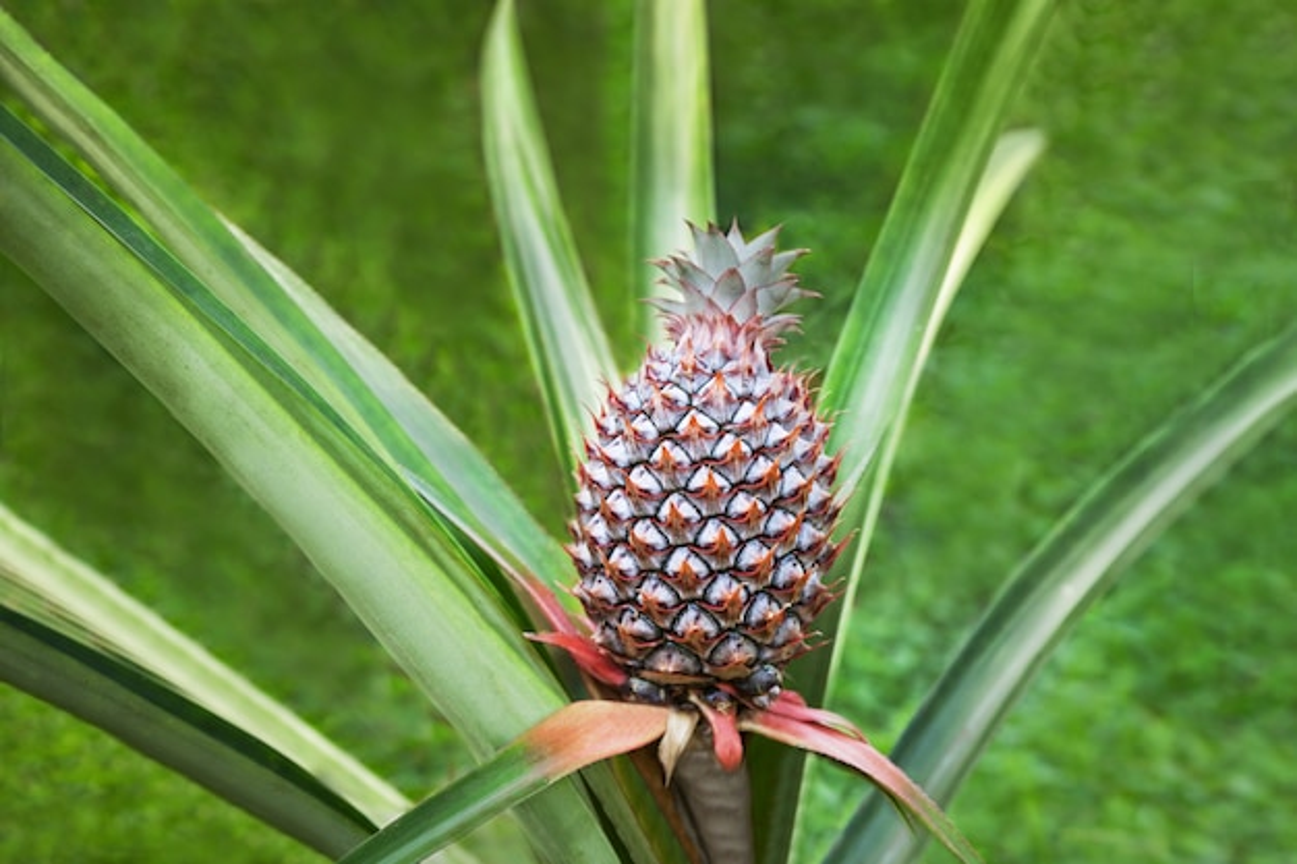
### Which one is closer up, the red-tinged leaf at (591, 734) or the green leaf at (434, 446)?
Looks like the red-tinged leaf.

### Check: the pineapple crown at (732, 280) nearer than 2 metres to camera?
Yes.

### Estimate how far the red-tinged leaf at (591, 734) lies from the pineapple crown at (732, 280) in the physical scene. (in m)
That's roughly 0.176 metres.

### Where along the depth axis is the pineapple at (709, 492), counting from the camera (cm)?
Its depth is about 69.0 centimetres.

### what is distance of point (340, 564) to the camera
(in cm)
61.5 centimetres.

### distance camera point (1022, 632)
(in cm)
I'd estimate 77.3 centimetres.

